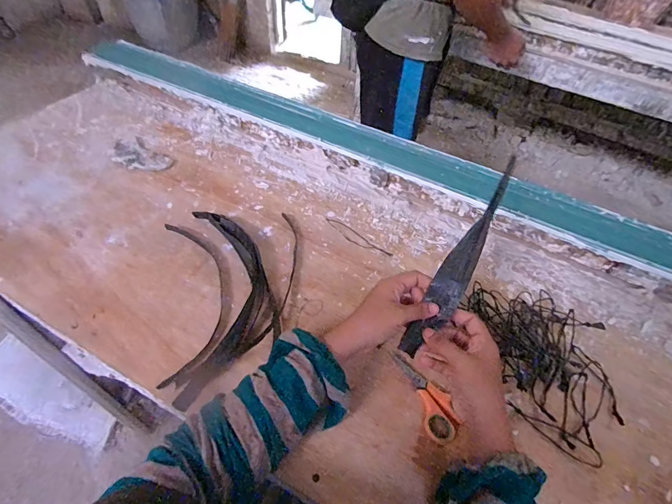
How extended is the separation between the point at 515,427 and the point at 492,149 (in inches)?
82.61

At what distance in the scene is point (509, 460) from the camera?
34.2 centimetres

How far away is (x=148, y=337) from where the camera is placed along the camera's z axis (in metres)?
0.480

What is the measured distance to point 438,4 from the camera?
88.4cm

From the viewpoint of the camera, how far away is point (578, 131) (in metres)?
2.112

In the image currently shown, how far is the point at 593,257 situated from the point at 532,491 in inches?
15.64

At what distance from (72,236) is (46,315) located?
0.138 metres

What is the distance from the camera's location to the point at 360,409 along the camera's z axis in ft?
1.467

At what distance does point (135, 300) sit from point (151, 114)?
46.9 cm

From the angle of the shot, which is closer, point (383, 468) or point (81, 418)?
point (383, 468)

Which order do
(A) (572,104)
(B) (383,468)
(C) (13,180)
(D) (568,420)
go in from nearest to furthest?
(B) (383,468), (D) (568,420), (C) (13,180), (A) (572,104)

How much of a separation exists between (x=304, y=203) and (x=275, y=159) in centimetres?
13.2

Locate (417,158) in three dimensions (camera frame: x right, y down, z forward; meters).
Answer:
(0.148, -0.169, 0.677)

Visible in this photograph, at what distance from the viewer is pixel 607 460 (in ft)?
1.404

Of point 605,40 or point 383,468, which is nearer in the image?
point 383,468

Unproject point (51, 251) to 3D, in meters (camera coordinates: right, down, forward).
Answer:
(-0.413, -0.001, 0.544)

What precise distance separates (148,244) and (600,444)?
65.5 cm

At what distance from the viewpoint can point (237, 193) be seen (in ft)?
2.167

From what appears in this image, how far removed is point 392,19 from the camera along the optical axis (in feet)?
3.017

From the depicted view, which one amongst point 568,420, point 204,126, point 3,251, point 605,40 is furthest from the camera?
point 605,40

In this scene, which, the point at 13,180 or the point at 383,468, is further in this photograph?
the point at 13,180

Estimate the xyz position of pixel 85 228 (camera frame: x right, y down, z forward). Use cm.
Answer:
(-38.8, -3.7, 58.0)

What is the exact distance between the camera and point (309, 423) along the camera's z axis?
40.1 cm
